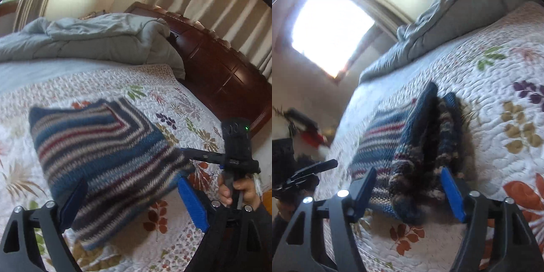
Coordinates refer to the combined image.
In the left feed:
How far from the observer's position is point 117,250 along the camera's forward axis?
0.156 m

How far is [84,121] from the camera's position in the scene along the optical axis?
218 millimetres

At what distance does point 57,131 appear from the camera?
176 mm

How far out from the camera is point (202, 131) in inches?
21.27

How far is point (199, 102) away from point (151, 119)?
21.16 inches

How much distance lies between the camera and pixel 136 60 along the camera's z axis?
2.146ft

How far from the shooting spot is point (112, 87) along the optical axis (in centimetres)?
45.1

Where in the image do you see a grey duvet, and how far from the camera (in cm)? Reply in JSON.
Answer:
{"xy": [82, 39], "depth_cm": 47.5}

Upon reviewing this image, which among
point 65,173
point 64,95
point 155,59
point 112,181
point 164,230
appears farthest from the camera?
point 155,59

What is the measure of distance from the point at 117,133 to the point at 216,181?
396mm

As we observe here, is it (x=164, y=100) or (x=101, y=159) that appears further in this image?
(x=164, y=100)

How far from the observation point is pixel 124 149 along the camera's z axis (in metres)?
0.215

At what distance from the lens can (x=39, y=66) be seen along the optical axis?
39.7 cm

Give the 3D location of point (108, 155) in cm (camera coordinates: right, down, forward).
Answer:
(-4.1, 3.0, 18.9)

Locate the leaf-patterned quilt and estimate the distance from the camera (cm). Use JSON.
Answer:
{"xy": [174, 100], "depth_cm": 60.3}

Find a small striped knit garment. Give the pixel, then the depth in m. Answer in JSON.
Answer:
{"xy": [101, 159], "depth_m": 0.180}

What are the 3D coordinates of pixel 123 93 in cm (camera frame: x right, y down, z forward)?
(-4.4, -15.4, 45.2)

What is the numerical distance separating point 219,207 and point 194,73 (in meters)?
1.044

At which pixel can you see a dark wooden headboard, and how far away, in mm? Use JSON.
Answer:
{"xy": [226, 62], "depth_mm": 688}

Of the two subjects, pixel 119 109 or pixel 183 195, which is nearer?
pixel 183 195

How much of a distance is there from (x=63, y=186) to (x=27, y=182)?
4.34 inches
